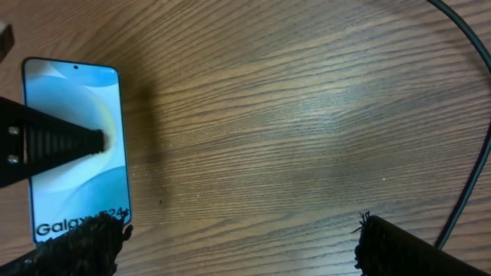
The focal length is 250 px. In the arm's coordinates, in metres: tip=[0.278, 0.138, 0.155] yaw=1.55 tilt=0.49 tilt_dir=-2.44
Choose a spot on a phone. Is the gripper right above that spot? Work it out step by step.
Phone: pixel (80, 188)
Where the gripper would land: (298, 161)
Gap right in the picture ≈ -0.172 m
Gap up in the picture ≈ -0.020 m
Picture right, in the arm's axes = (cos(yaw), sin(yaw)) = (cos(1.55), sin(1.55)) = (0.021, 1.000)
Picture up, in the arm's axes = (-sin(yaw), cos(yaw)) = (-1.000, 0.021)
Move = gap right · picture right + gap up · picture up = -0.172 · (0.021, 1.000) + (-0.020) · (-1.000, 0.021) = (0.016, -0.172) m
New position = tip + move = (0.278, 0.138) + (0.016, -0.172) = (0.294, -0.034) m
Distance to move = √(0.016² + (-0.172)²) = 0.173 m
Lined up (within 0.02 m)? 0.173 ≥ 0.02, so no
